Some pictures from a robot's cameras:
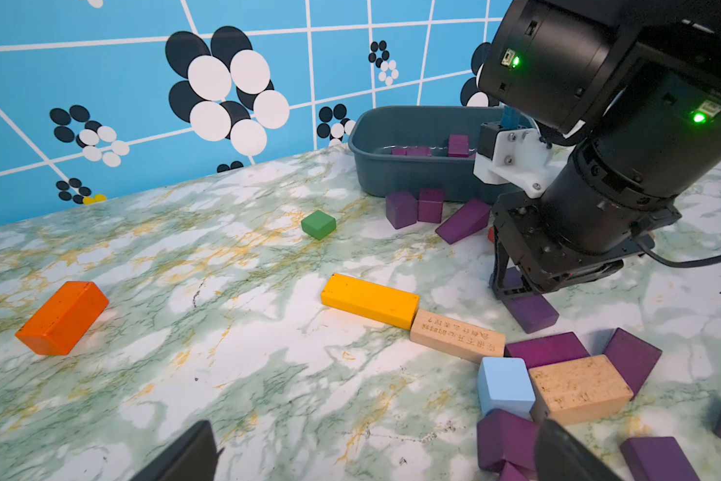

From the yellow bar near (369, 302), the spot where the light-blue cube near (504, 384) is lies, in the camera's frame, 9cm to the right, 4cm down and 8cm back.
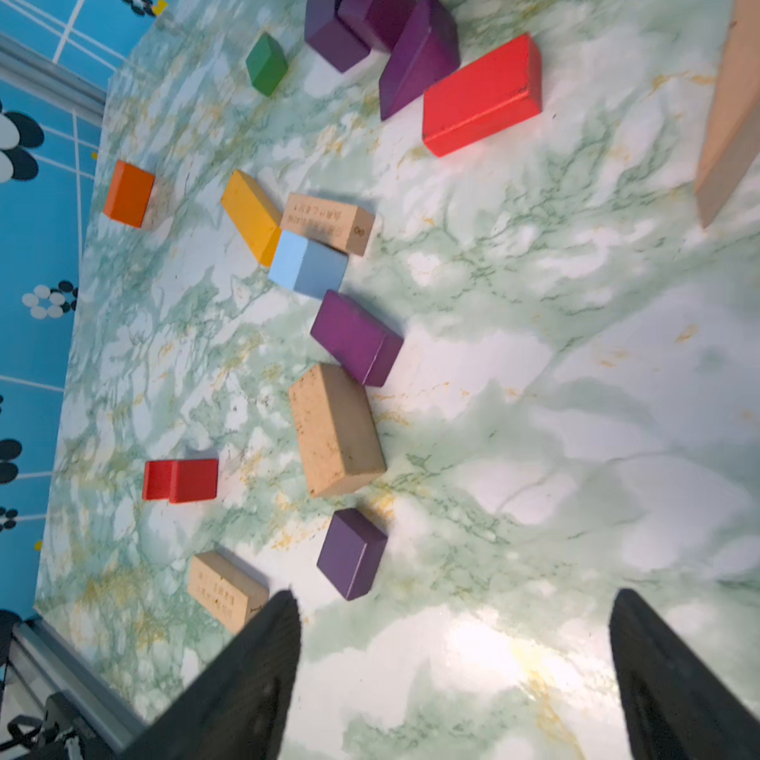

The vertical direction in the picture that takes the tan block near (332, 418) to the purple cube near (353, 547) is down.
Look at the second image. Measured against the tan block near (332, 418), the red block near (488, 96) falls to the right in the image.
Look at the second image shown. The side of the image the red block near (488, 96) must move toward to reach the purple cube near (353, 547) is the left.
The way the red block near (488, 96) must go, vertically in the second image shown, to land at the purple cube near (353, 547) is down.
